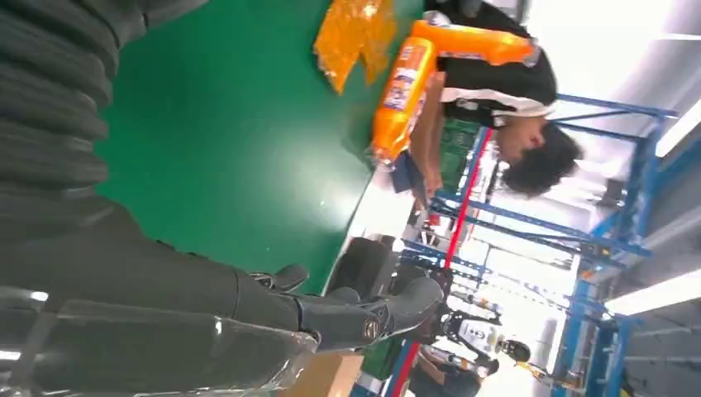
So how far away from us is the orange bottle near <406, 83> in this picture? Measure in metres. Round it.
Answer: about 0.8 m
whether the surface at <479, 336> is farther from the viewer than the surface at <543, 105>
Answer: yes
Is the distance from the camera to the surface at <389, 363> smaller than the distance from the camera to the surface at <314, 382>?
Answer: no
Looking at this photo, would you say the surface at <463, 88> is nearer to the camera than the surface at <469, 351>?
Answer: yes
